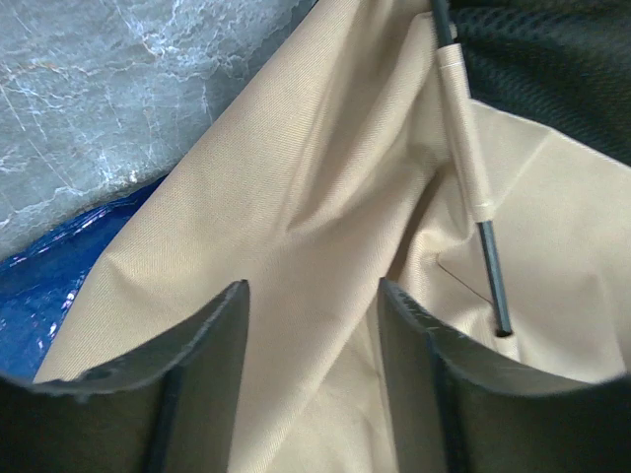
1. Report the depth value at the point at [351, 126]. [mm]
200 millimeters
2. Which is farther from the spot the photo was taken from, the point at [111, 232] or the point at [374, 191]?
the point at [374, 191]
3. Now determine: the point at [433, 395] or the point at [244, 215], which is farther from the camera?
the point at [244, 215]
